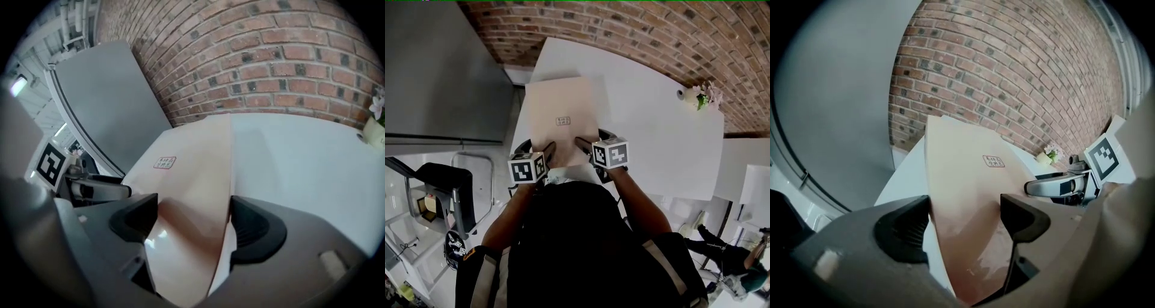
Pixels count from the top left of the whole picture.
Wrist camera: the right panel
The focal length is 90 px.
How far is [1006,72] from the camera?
343 millimetres

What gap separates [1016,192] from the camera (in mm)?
108

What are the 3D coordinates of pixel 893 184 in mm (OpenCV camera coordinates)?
(-131, 60, 141)

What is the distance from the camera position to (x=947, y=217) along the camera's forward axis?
0.219 feet

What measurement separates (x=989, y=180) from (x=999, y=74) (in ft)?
1.68

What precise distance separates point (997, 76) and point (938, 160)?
508 millimetres

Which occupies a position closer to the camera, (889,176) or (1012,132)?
(1012,132)

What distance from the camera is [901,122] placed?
0.52 meters

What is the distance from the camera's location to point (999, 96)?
16.64 inches

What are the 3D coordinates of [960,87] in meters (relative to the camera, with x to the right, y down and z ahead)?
(-0.015, -0.335, 0.402)

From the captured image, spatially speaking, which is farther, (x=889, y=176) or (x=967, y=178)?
(x=889, y=176)

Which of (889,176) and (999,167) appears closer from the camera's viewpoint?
(999,167)

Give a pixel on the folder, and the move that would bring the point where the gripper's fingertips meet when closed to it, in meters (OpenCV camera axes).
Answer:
(969, 181), offset (-0.002, -0.022, -0.011)

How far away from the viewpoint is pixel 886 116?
1.369 feet

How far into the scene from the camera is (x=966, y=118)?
510 millimetres

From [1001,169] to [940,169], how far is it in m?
0.09

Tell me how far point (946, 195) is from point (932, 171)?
29mm

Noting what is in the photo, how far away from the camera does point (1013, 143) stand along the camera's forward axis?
0.60 metres
